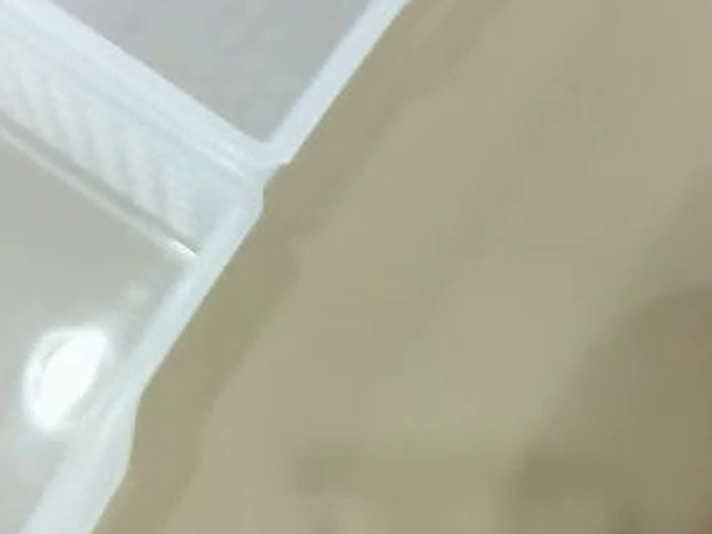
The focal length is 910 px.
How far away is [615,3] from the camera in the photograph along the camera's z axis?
310 mm

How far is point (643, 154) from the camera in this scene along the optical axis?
300mm

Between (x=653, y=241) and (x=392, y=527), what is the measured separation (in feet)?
0.42

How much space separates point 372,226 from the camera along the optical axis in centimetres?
28.4

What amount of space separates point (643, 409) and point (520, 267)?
0.06 metres

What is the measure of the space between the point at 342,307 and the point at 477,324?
43 mm

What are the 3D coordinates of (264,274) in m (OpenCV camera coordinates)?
(-0.028, 0.002, 0.278)

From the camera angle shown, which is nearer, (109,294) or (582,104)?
(109,294)

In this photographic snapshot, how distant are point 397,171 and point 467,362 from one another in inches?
2.53

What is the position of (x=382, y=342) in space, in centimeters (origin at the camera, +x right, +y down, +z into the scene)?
(0.8, 2.3, 27.9)

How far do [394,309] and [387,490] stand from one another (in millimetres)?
55

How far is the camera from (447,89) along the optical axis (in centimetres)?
29.6

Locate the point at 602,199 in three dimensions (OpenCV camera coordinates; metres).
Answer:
(0.082, -0.023, 0.295)

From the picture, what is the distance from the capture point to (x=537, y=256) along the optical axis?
0.948ft

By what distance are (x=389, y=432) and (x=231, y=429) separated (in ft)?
0.16

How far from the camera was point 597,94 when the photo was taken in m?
0.30

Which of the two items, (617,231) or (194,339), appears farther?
(617,231)

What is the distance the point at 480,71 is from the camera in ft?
0.98

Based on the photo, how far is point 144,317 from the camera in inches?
10.59

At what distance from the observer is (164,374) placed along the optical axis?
0.883 feet
